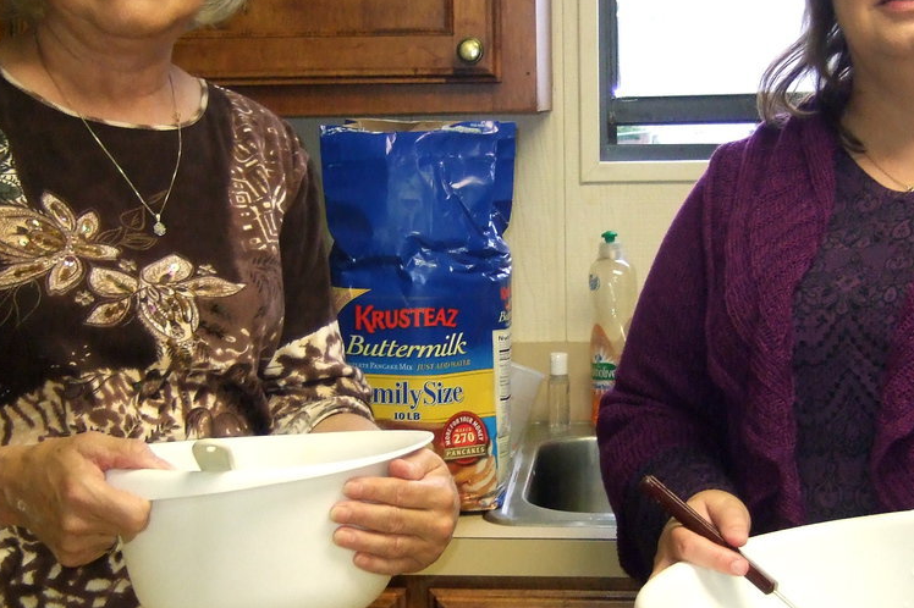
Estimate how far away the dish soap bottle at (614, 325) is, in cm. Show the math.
Opposite edges: (611, 231), (594, 421)
Actual size ~ 29.3 cm
Apparent size = sqrt((611 - 594)**2 + (421 - 231)**2) = 191 px
Focal length ~ 1150 px
Depth = focal length * actual size / apparent size = 1150 * 29.3 / 191 = 176.4 cm
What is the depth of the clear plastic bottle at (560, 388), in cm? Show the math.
Opposite edges: (559, 351), (558, 435)
Actual size ~ 13.0 cm
Apparent size = sqrt((559 - 558)**2 + (435 - 351)**2) = 84 px
Depth = focal length * actual size / apparent size = 1150 * 13.0 / 84 = 178.0 cm
